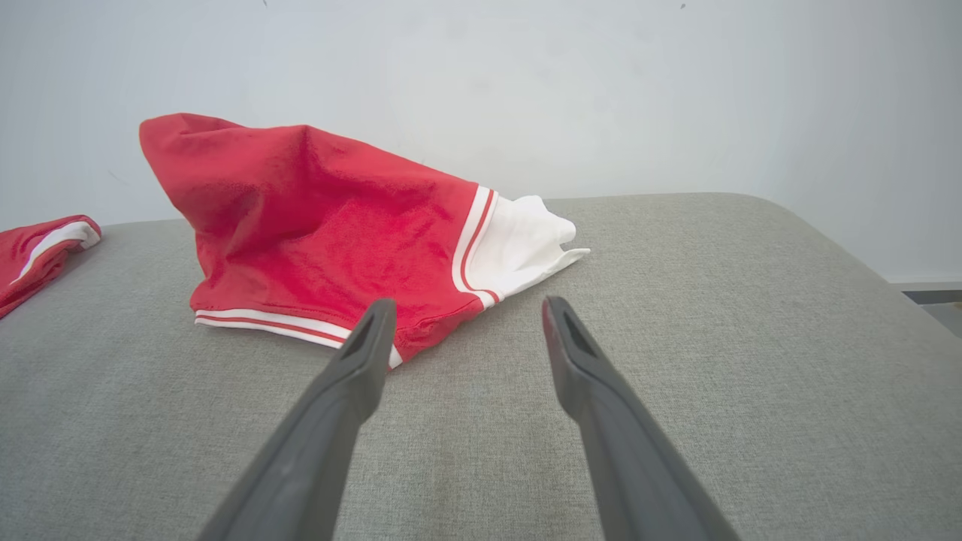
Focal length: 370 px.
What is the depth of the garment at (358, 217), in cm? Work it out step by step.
True span ~ 14.5 cm
Opposite edges: (327, 346), (375, 147)
Apparent span = sqrt((375 - 327)**2 + (346 - 147)**2) = 205 px
Distance from the camera = focal length * true span / apparent span = 370 * 14.5 / 205 = 26.2 cm
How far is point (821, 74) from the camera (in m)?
0.502
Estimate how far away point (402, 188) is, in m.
0.266
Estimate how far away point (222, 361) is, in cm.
26.4
